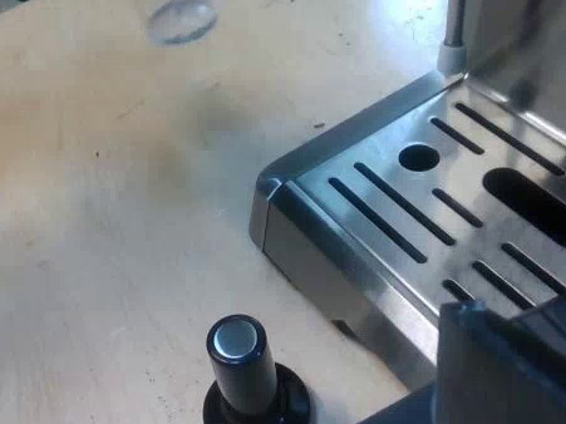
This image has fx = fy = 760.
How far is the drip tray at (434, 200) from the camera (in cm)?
35.6
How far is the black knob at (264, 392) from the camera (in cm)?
34.2
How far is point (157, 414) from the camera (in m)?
0.37
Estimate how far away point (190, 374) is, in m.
0.38
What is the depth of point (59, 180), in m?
0.50
